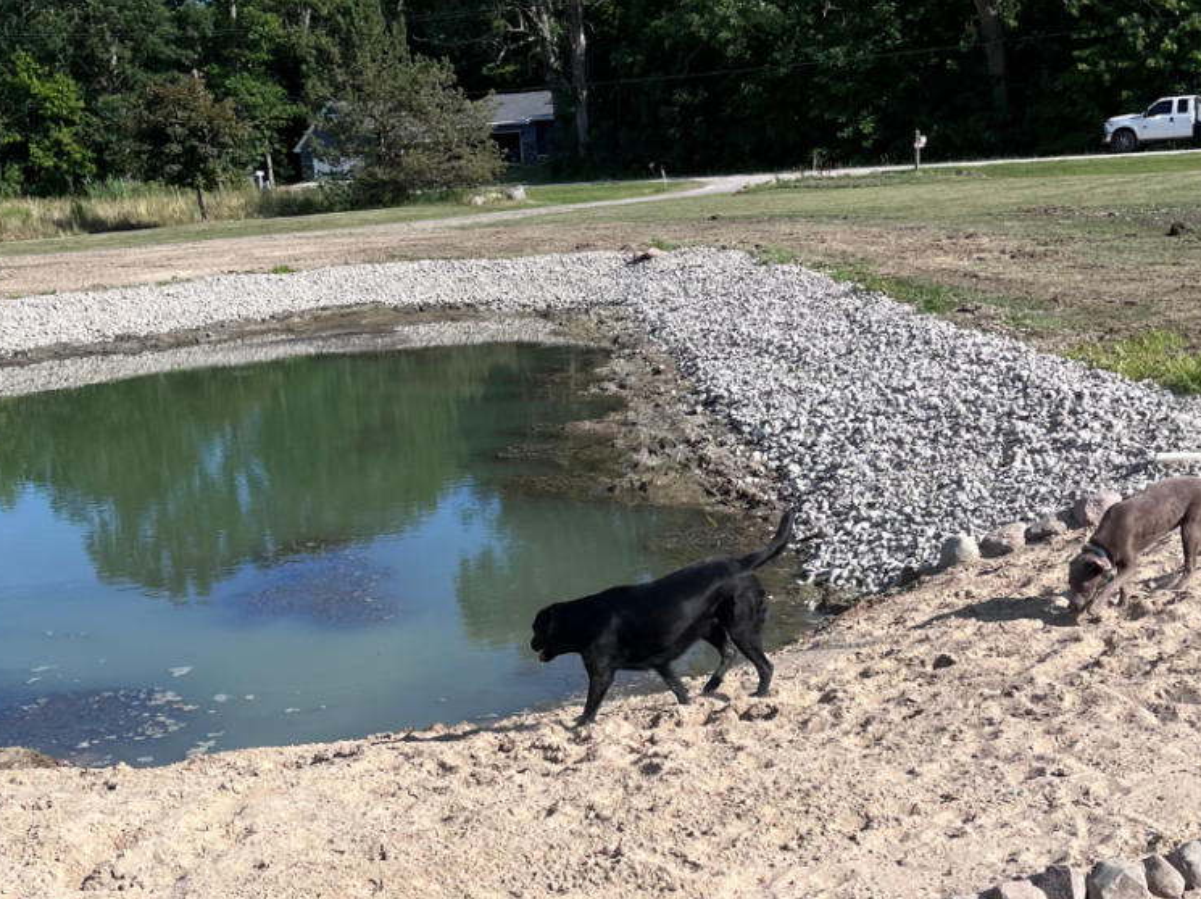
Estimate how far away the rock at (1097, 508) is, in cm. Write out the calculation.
Edge pixels: (1111, 490), (1076, 527)
Actual span ≈ 27.2 cm
Span in the image = sqrt((1111 - 1076)^2 + (527 - 490)^2) = 51 px
Focal length ≈ 1490 px
Depth = focal length * actual span / span in the image = 1490 * 27.2 / 51 = 794.7 cm
